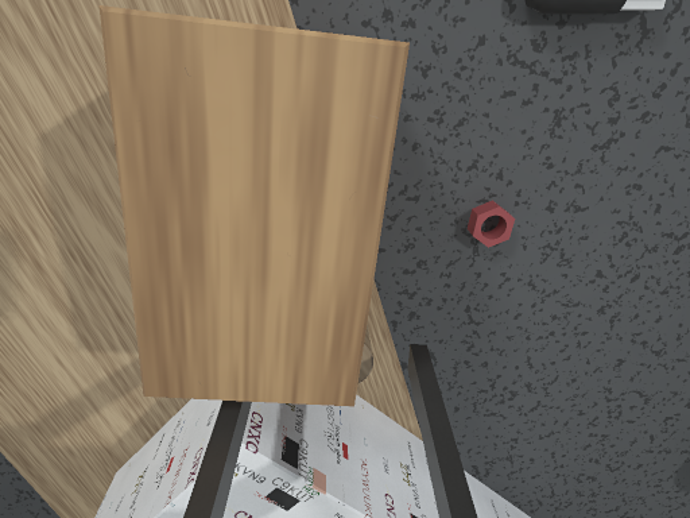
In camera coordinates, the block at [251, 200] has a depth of 97mm.
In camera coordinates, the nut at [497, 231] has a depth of 193mm.
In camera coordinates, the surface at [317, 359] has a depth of 117mm.
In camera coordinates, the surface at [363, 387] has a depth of 232mm.
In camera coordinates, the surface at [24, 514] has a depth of 263mm.
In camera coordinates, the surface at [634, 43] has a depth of 167mm.
